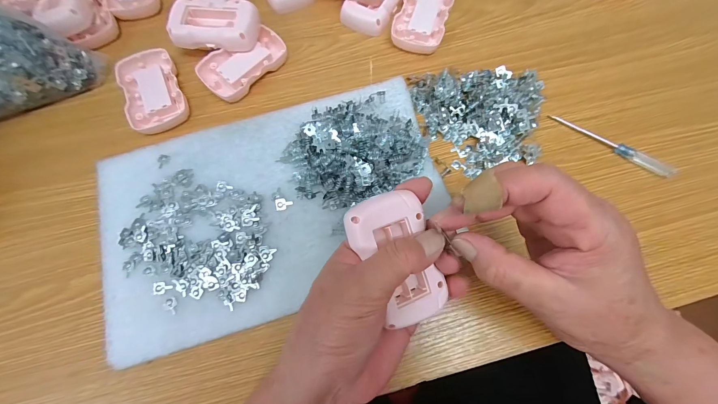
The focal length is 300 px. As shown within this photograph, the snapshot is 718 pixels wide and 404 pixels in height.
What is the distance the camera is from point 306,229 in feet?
0.879

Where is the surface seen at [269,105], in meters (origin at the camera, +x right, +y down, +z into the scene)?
(-0.091, -0.098, 0.309)

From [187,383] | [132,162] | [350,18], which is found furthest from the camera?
[350,18]

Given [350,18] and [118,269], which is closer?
[118,269]

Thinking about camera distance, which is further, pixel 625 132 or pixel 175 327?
pixel 625 132

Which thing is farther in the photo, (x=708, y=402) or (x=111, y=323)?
(x=111, y=323)

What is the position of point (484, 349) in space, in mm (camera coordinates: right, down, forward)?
(102, 119, 247)

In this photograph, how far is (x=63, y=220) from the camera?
0.298 meters

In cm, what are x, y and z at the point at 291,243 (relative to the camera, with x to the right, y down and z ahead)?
(-5.9, 3.6, 26.5)

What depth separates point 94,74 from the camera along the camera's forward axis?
320 mm

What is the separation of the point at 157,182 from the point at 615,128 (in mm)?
452

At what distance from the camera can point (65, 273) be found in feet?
0.886

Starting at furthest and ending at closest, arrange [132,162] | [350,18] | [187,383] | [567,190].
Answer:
[350,18] > [132,162] > [187,383] > [567,190]

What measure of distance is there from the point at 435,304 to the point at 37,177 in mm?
389

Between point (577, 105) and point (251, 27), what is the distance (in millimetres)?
345

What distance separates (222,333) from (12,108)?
313mm

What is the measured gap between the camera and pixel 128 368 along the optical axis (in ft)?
0.787

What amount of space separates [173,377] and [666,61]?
1.853 ft

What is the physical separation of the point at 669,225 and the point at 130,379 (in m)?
0.484

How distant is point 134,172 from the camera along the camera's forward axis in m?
0.286

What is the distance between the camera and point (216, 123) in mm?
303

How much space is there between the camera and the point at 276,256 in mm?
260

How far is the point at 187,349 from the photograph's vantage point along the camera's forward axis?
0.244 m
